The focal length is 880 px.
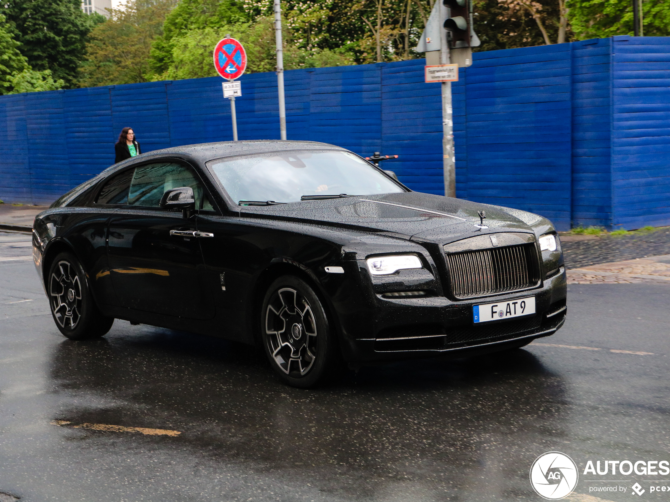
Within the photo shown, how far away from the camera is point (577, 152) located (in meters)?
13.4

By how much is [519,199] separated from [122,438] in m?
10.3

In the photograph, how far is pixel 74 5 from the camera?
7260cm

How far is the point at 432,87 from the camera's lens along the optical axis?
50.2ft

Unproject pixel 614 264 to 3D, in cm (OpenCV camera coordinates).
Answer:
(330, 15, 1045)

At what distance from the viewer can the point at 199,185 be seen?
6.40 meters

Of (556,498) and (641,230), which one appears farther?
(641,230)

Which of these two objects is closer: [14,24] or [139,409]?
[139,409]

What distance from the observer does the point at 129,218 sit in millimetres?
6849

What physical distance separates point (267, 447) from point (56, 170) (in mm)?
20211

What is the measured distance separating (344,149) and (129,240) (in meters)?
1.91

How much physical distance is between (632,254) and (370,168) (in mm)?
5352

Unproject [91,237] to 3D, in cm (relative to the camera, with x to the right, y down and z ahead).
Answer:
(-199, -11, 719)

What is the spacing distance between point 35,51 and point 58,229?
65363mm

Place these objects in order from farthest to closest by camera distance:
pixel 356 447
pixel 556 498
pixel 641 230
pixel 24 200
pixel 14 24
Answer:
pixel 14 24
pixel 24 200
pixel 641 230
pixel 356 447
pixel 556 498

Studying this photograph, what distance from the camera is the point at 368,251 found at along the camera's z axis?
5.18 metres

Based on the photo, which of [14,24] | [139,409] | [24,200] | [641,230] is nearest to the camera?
[139,409]

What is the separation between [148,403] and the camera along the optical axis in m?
5.53

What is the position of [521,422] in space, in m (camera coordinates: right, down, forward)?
(1.01, 0.94, 4.80)

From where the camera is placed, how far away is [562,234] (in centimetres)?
1334

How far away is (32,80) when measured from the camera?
48.5 metres

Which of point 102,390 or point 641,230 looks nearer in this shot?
point 102,390

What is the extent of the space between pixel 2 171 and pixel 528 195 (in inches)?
662
